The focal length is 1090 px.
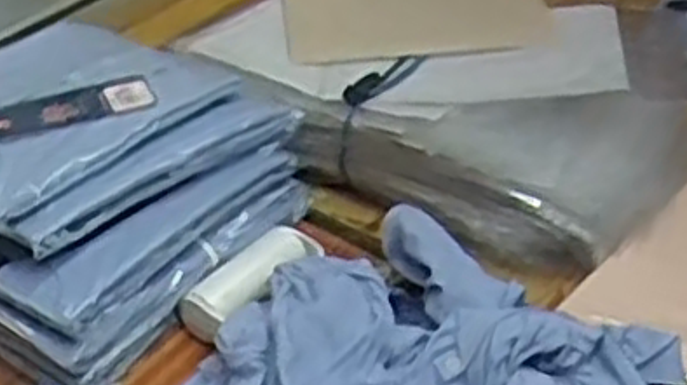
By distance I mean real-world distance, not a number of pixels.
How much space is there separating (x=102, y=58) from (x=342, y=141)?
209 mm

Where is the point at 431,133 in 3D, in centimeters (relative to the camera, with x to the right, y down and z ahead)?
(7.4, -4.9, 92.1)

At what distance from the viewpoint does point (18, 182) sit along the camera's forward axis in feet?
2.472

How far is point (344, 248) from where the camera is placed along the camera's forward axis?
0.939 m

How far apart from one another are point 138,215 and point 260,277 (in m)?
0.100

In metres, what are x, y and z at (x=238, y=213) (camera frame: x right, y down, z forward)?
(-0.082, 0.017, 0.856)

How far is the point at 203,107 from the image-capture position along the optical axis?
83.4 centimetres

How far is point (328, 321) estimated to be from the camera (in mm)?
746

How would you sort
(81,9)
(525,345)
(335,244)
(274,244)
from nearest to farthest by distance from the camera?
1. (525,345)
2. (274,244)
3. (335,244)
4. (81,9)

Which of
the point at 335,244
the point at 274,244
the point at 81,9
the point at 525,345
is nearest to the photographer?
the point at 525,345

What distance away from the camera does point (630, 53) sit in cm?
105.3

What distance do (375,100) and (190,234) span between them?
222mm

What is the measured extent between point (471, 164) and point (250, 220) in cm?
18.9

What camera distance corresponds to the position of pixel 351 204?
37.32 inches

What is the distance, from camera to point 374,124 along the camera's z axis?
0.920 metres

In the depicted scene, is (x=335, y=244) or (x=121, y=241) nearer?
(x=121, y=241)

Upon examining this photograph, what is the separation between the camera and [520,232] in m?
0.891

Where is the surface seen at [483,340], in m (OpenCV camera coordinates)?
(0.094, 0.100, 0.732)

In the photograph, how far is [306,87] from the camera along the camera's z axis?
37.01 inches

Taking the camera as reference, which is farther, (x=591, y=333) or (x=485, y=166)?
(x=485, y=166)

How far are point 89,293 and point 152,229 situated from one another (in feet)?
0.223

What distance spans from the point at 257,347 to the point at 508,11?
50.6cm
